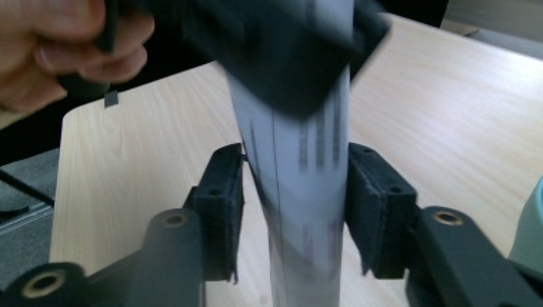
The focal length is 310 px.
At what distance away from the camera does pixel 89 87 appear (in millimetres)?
180

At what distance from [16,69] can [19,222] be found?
70.29 inches

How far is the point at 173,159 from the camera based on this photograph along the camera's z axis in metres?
0.353

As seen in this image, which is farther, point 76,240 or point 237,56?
point 76,240

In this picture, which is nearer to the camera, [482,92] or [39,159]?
[482,92]

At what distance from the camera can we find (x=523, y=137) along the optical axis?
0.995 feet

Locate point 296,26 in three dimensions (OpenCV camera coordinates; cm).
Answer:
(0.4, -2.3, 5.5)

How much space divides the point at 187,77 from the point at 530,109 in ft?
1.492

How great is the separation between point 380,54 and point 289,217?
0.460 m

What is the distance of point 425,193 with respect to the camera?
0.879 feet

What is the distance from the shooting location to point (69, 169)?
36.2 cm

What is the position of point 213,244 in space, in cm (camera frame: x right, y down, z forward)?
(-1.4, 2.2, 7.3)

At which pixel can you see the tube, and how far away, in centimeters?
(300, 193), 7.8 centimeters

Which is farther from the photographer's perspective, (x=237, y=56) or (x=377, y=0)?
(x=377, y=0)

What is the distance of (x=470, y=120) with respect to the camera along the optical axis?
0.334 meters

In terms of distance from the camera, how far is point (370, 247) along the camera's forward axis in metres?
0.076

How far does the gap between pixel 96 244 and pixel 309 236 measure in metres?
0.258

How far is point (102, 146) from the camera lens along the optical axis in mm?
391
